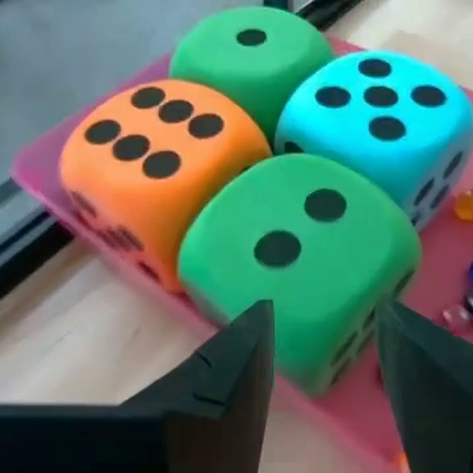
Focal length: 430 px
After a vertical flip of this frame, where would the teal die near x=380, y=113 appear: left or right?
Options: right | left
right
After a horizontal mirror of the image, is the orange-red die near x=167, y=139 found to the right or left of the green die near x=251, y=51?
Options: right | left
right
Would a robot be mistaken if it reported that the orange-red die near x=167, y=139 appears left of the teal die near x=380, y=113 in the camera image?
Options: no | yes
no
